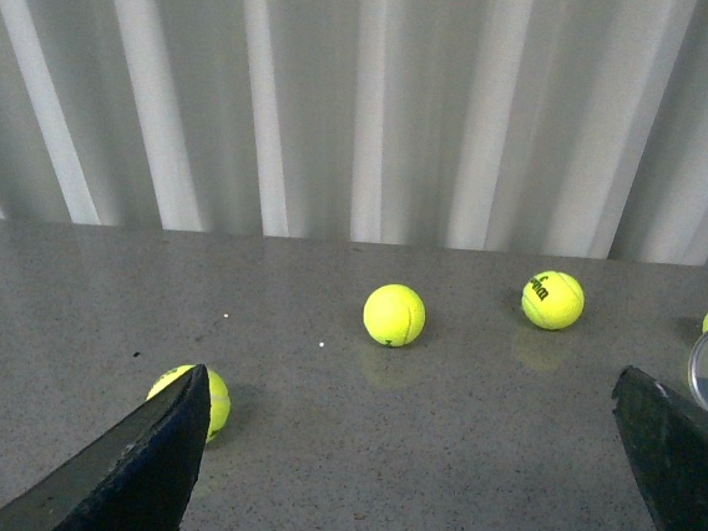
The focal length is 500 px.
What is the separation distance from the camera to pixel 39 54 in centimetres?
65.0

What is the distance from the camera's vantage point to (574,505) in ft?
1.255

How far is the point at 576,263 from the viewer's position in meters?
0.741

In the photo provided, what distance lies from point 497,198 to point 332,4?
1.106 feet

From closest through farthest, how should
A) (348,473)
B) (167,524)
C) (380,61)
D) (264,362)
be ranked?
(167,524)
(348,473)
(264,362)
(380,61)

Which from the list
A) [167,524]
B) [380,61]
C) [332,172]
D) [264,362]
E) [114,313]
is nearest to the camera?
[167,524]

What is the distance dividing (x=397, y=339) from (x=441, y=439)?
125 millimetres

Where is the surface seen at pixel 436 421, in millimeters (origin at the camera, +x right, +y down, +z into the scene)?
(77, 145, 456)

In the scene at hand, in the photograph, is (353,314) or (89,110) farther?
(89,110)

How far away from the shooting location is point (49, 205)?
815 mm

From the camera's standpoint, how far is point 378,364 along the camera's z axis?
0.523 metres

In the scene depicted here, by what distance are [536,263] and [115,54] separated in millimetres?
656

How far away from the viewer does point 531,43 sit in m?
0.605

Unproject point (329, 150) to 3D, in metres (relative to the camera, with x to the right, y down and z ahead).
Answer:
(-0.035, -0.165, 0.721)

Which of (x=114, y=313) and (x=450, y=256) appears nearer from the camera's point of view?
(x=114, y=313)

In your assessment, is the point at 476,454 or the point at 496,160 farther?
the point at 496,160

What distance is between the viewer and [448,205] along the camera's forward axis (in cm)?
74.2

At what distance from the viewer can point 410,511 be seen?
0.375m

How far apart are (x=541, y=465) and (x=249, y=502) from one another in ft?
0.803

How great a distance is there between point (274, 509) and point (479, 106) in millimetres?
535

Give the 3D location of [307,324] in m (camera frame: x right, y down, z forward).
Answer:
(-0.054, 0.069, 0.577)

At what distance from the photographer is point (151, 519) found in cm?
7.8

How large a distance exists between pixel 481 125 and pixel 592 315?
0.287 m
